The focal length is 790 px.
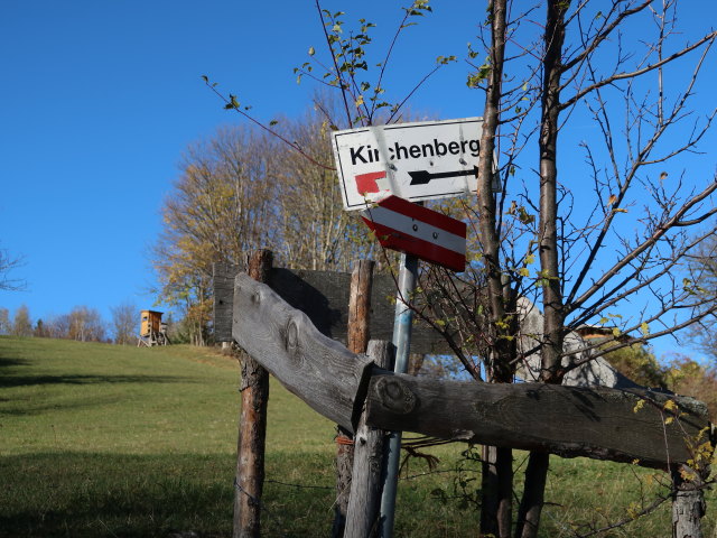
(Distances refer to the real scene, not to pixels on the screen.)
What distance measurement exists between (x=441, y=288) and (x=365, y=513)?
119 cm

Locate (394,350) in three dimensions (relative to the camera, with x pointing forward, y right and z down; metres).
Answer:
(3.10, 0.14, 0.32)

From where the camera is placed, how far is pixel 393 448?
320cm

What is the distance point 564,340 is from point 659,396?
0.52 meters

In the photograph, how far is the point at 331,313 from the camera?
17.3ft

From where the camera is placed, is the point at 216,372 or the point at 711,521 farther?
the point at 216,372

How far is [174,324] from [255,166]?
2239 cm

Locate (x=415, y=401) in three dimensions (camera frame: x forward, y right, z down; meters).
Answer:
(2.87, 0.21, 0.48)

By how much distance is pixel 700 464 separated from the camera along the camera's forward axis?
10.9 ft

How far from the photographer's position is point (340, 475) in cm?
490

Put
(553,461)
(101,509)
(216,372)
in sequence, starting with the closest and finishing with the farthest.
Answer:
(101,509), (553,461), (216,372)

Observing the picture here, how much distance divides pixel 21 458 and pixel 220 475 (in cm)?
405

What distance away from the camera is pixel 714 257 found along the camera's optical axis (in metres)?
3.46

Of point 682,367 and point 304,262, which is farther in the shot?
point 304,262

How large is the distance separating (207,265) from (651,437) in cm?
4339

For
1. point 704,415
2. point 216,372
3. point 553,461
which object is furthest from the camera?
point 216,372

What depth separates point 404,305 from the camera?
366 centimetres

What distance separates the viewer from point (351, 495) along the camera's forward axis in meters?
2.91

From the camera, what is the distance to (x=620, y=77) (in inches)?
150

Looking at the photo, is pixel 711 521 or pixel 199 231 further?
pixel 199 231

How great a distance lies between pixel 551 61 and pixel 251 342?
227 centimetres

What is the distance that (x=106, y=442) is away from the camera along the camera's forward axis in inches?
659

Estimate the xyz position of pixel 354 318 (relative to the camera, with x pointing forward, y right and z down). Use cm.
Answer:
(507, -3, 32)
